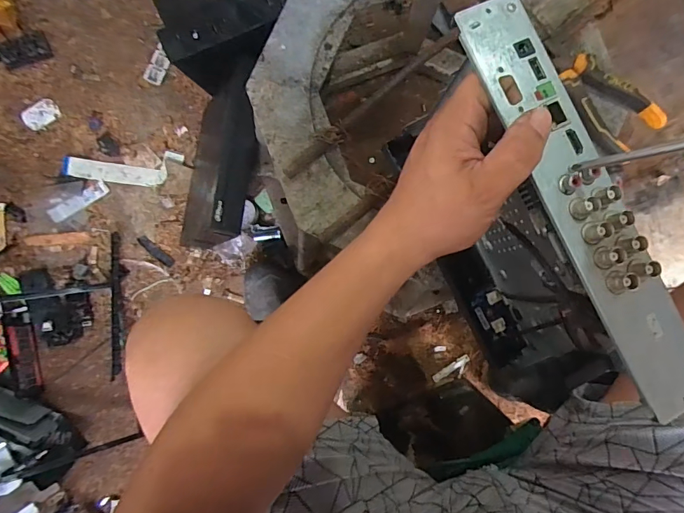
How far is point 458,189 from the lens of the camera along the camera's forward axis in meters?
0.23

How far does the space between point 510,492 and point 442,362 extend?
0.41m

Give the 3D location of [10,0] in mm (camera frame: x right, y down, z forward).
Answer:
(-594, -462, 809)

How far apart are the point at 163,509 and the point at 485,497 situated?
289 mm

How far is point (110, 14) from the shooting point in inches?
32.31

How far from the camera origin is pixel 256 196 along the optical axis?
821mm

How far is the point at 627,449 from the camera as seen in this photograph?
1.226 ft

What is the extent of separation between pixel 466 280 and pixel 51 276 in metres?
0.73

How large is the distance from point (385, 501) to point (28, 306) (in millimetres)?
738

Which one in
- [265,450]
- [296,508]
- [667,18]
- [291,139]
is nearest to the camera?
[265,450]

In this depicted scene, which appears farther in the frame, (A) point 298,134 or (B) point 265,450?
(A) point 298,134

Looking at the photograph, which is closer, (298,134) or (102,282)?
(298,134)

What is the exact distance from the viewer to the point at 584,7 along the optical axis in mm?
450

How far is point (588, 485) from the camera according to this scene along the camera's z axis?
379 mm

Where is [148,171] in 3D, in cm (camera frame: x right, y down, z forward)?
(-35.7, -15.8, 81.8)

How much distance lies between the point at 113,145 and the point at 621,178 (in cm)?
91.9

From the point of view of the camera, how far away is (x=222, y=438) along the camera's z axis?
245 millimetres

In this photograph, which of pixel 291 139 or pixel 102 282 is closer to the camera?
pixel 291 139

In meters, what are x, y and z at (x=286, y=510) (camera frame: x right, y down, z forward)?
(-0.039, 0.183, 0.309)

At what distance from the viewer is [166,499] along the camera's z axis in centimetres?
23.4

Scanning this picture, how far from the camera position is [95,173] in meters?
0.81

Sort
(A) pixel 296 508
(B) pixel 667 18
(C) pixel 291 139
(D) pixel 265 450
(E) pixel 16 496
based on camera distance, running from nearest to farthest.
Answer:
(D) pixel 265 450, (A) pixel 296 508, (C) pixel 291 139, (B) pixel 667 18, (E) pixel 16 496

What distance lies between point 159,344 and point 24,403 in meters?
0.61
